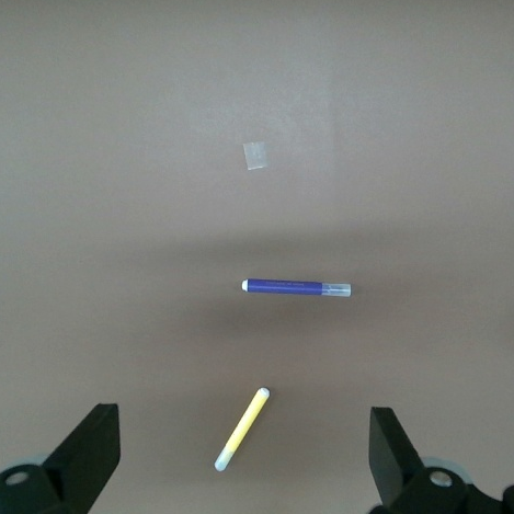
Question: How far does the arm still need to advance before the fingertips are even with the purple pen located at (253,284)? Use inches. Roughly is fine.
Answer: 14 in

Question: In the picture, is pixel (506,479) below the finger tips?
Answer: yes

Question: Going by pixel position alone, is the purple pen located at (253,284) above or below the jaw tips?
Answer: above

